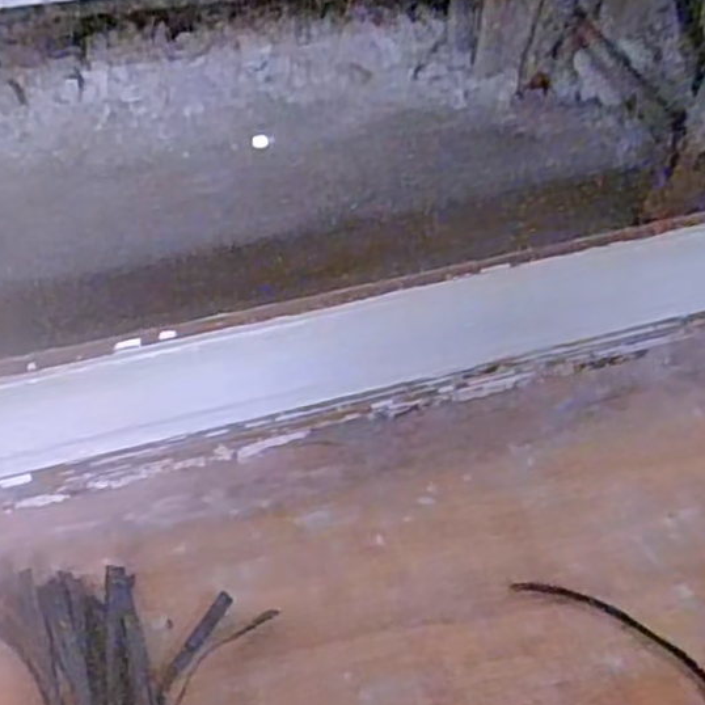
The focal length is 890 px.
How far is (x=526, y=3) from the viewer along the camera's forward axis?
270.0 cm

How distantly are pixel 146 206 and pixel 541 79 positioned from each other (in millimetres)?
1250

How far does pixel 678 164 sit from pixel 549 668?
2011 mm

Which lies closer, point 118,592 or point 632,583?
point 118,592

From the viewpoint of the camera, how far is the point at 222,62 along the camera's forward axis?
8.829 feet

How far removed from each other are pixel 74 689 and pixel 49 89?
7.203 ft

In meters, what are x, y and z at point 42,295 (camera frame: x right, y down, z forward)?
(-0.746, -0.137, 2.086)

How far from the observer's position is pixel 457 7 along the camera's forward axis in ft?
9.018

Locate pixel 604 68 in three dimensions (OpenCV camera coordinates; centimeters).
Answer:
(69.1, -78.4, 274.2)

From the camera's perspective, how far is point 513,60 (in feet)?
9.165

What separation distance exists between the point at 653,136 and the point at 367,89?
2.697 ft

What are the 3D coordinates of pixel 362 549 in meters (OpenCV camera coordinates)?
(0.006, 0.146, 0.649)

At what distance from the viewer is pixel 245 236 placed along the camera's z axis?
2.218m

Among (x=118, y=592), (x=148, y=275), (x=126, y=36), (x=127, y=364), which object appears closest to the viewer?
(x=118, y=592)

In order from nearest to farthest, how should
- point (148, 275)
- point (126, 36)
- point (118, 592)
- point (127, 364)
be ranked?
1. point (118, 592)
2. point (127, 364)
3. point (148, 275)
4. point (126, 36)

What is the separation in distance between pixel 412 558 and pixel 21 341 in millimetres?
1618

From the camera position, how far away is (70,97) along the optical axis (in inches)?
96.10

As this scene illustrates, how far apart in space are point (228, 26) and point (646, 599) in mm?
2386

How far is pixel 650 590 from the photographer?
66.8 centimetres

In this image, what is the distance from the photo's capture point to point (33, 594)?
1.928 ft

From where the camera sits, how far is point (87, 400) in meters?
0.646

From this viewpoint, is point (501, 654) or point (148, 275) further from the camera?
point (148, 275)
